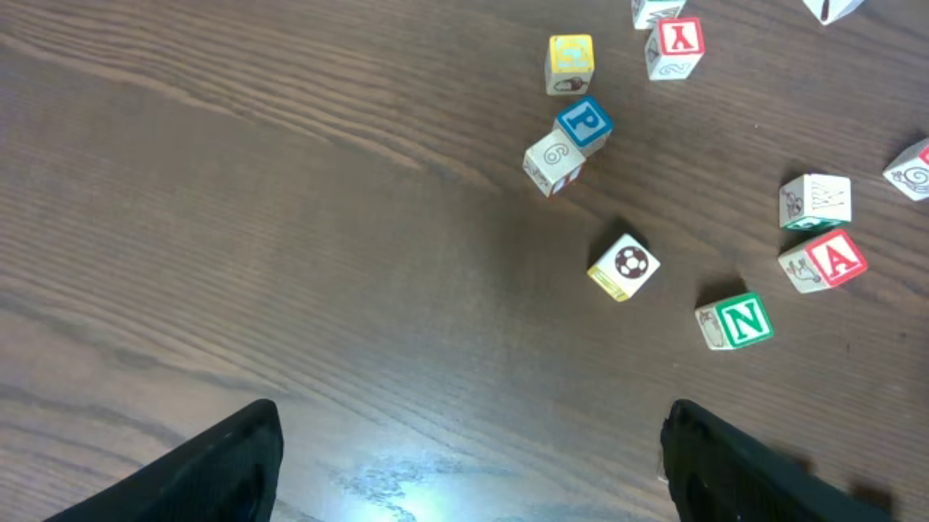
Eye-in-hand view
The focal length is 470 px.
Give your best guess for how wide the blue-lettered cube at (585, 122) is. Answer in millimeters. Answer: 35 millimeters.
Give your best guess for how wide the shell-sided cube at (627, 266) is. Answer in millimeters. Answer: 36 millimeters.
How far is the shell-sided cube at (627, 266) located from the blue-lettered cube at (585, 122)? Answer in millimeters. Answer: 103 millimeters.
